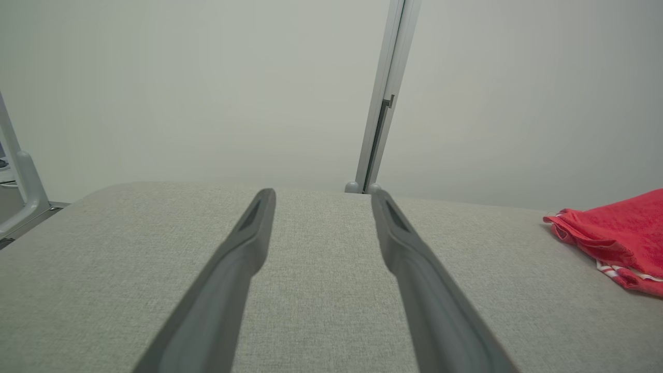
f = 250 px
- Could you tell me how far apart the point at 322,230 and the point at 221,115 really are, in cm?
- about 50 centimetres
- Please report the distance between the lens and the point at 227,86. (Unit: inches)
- about 25 inches
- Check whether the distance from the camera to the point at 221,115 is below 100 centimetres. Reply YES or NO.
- YES
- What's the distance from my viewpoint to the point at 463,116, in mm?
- about 693 millimetres
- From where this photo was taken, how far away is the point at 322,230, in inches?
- about 13 inches
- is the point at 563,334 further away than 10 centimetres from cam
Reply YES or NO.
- YES
